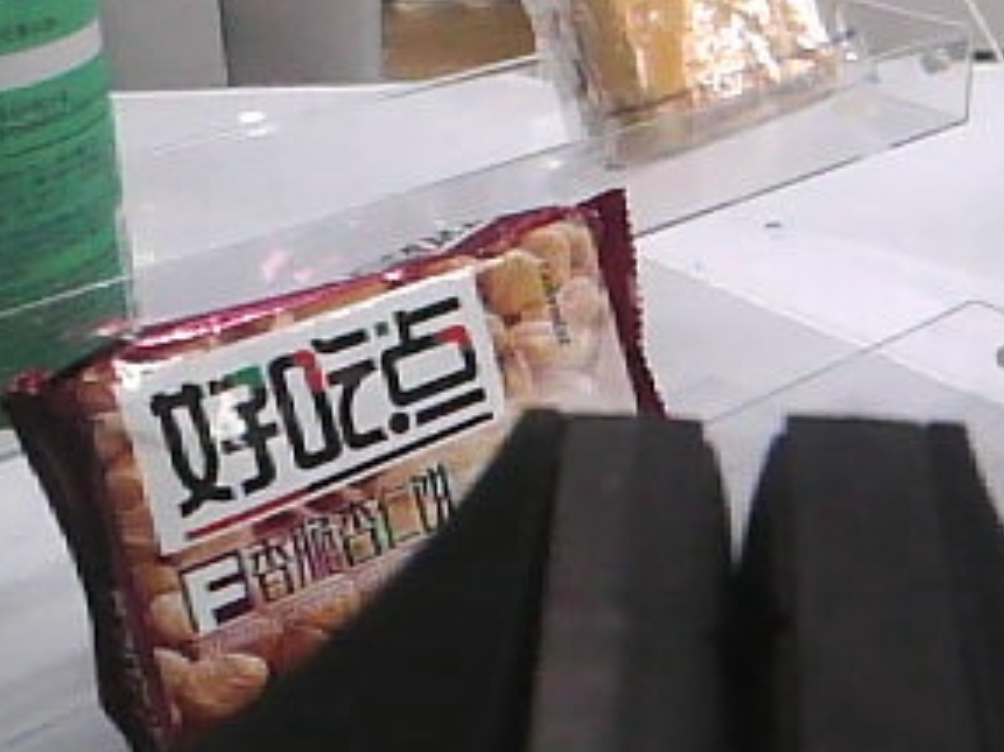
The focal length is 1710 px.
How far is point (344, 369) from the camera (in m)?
0.352
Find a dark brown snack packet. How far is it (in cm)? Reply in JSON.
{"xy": [257, 456], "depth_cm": 33.8}
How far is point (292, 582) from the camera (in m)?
0.341
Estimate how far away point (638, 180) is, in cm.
45.7
